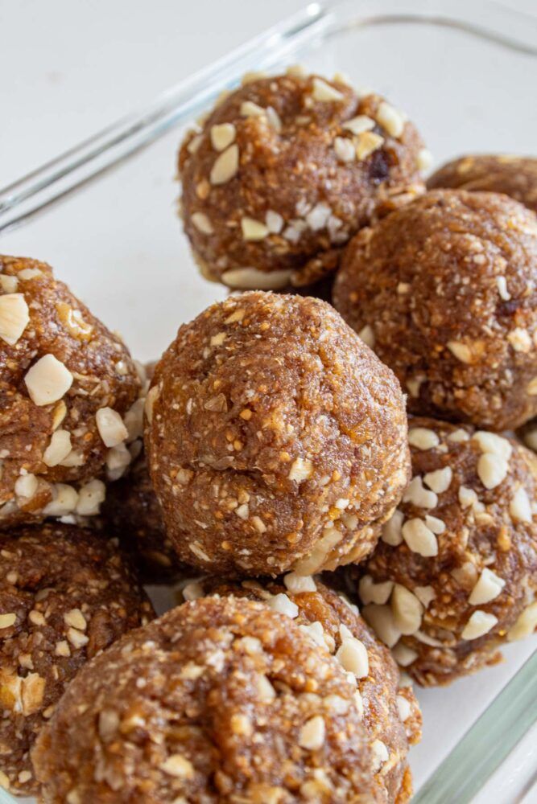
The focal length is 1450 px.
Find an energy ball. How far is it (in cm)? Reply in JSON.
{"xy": [274, 439], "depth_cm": 19.0}
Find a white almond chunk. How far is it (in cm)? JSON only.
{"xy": [256, 279], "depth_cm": 24.4}
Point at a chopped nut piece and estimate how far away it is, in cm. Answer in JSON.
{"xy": [47, 380], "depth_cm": 20.2}
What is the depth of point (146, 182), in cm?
28.8
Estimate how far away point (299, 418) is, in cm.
19.2
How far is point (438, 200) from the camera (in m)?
0.23
